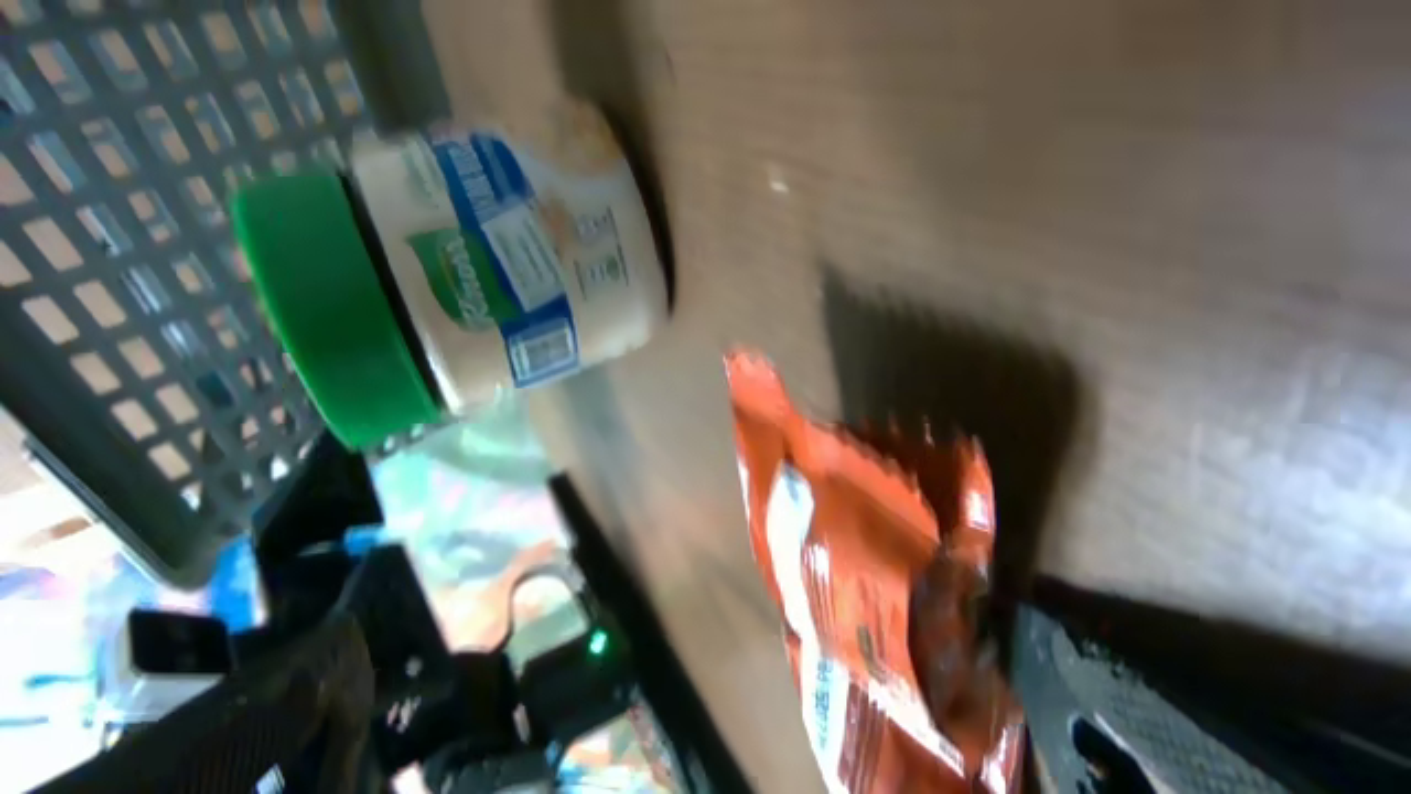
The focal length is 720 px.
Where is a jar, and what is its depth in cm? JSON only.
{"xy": [453, 261], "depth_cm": 15.1}
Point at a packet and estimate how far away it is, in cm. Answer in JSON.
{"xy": [869, 508], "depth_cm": 8.8}
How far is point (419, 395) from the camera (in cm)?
16.2
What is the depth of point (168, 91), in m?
0.34
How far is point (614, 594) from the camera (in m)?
0.52
